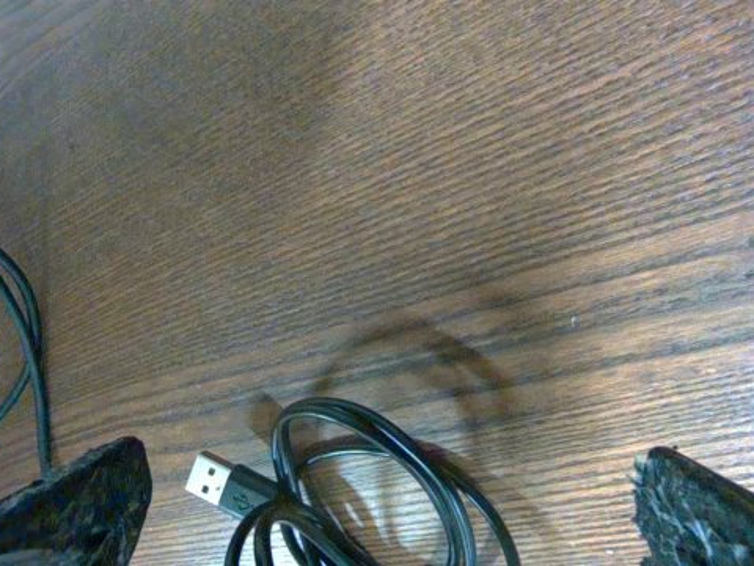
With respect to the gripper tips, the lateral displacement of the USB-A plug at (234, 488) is 5 cm to the left.
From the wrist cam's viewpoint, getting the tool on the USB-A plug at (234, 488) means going down.
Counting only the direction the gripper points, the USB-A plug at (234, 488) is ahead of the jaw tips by 4 cm.
